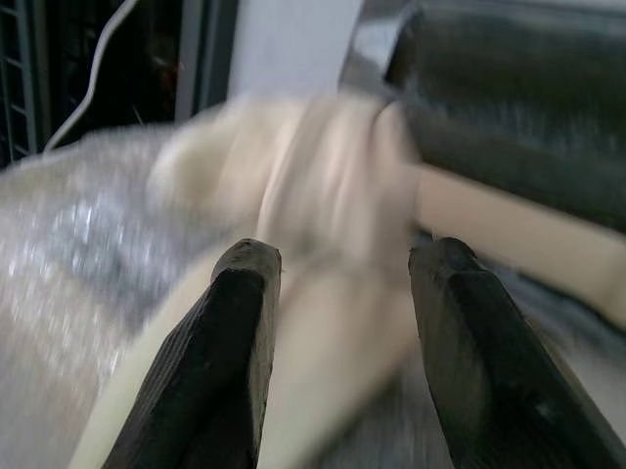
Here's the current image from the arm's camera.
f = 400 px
[request] Find the distance between the spot at pixel <435, 280> and the camera.
a) 16 cm b) 11 cm c) 8 cm
[reply] c
[request] What's the depth to the spot at pixel <154, 369>?
a) 6 cm b) 3 cm
[reply] a
[request] the depth at the spot at pixel <216, 282>?
a) 4 cm b) 7 cm
[reply] b
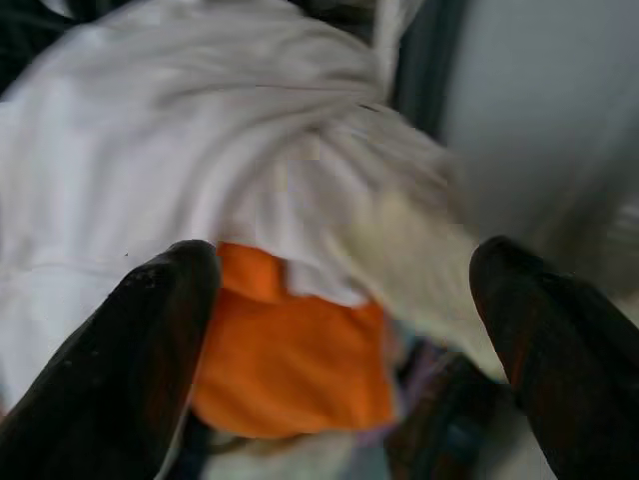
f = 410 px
[request] Find the distance between the spot at pixel <492, 265> and the camera.
a) 5 cm b) 9 cm
[reply] b
[request] What's the depth to the spot at pixel <570, 336>?
a) 7 cm b) 14 cm c) 10 cm
[reply] a
[request] the depth at the spot at pixel <110, 368>?
a) 3 cm b) 2 cm c) 6 cm
[reply] c
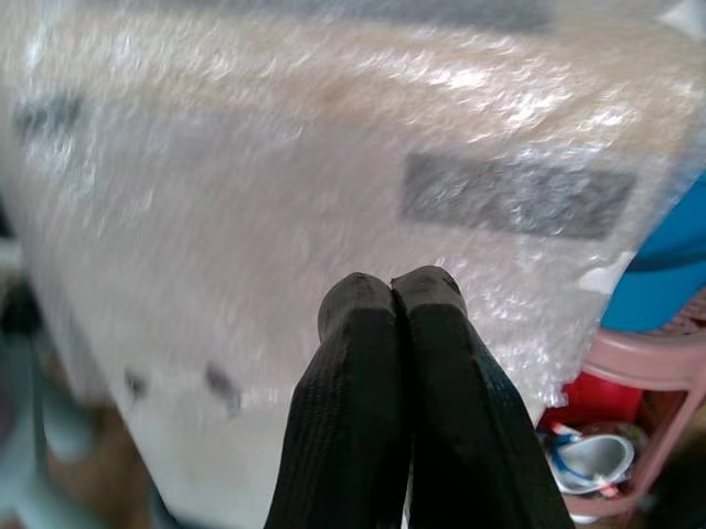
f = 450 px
[request] Find the distance between the spot at pixel <146, 168> and the camera.
a) 32 cm b) 6 cm c) 11 cm d) 18 cm
[reply] a
[request] What's the depth to the spot at pixel <427, 108>?
a) 13 cm b) 7 cm c) 26 cm
[reply] c
[request] the depth at the spot at pixel <253, 149>?
a) 29 cm b) 17 cm c) 10 cm
[reply] a
